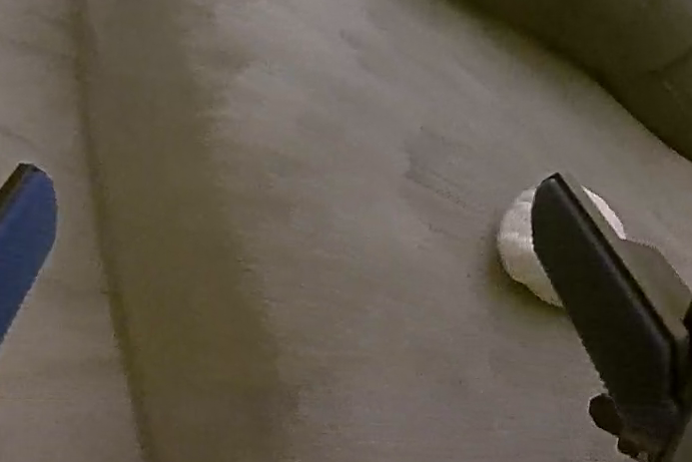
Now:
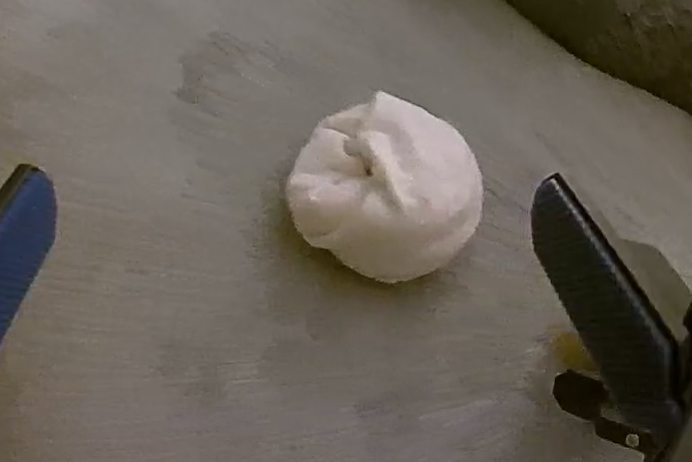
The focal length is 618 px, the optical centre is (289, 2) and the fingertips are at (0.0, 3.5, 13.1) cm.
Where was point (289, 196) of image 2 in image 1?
[501, 249]
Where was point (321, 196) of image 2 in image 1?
[529, 247]
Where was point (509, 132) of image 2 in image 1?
[638, 213]
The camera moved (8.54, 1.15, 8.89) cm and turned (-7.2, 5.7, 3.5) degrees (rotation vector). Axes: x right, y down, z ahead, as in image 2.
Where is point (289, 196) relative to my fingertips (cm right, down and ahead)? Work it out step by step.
Match in image 1: (501, 249)
Lens distortion: too large to triangulate
Depth by eye ~ 21.5 cm
Right of the camera ~ 0.0 cm
Down from the camera ~ 7.0 cm
From the fingertips = (right, down, depth) - fingertips = (0.0, 7.0, 21.5) - (0.0, 3.5, 13.1) = (0.0, 3.5, 8.4) cm
Between the fingers? no
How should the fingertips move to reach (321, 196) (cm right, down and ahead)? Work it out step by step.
Match in image 1: (529, 247)
Lens distortion: too large to triangulate
Depth by eye ~ 20.6 cm
Right of the camera ~ 1.1 cm
Down from the camera ~ 6.7 cm
From the fingertips = (right, down, depth) - fingertips = (1.1, 6.7, 20.6) - (0.0, 3.5, 13.1) = (1.1, 3.2, 7.5) cm
Between the fingers? no
